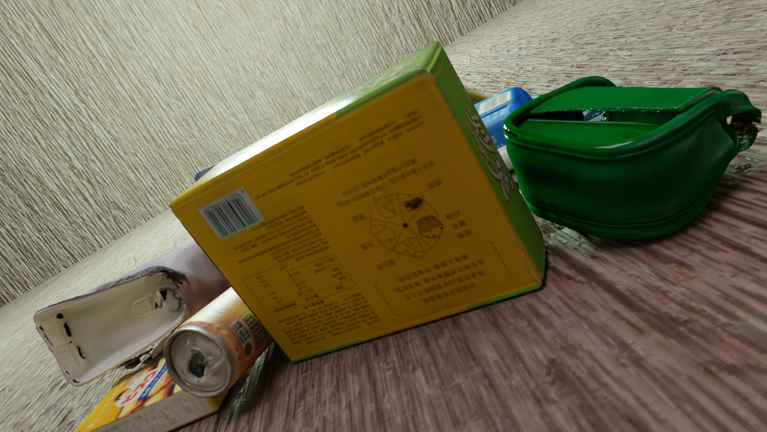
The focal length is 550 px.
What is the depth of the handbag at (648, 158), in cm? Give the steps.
Edge pixels: (504, 121), (753, 144)
Real span ≈ 16.5 cm
Span in the image = √((753 − 504)² + (144 − 121)²) = 250 px
Depth = focal length × real span / span in the image = 550 × 16.5 / 250 = 36.3 cm
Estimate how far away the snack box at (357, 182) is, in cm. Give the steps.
Edge pixels: (241, 298), (499, 156)
Real span ≈ 20.6 cm
Span in the image = √((499 − 241)² + (298 − 156)²) = 294 px
Depth = focal length × real span / span in the image = 550 × 20.6 / 294 = 38.5 cm
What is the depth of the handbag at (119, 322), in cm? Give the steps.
Edge pixels: (51, 352), (218, 269)
Real span ≈ 20.1 cm
Span in the image = √((218 − 51)² + (352 − 269)²) = 186 px
Depth = focal length × real span / span in the image = 550 × 20.1 / 186 = 59.4 cm
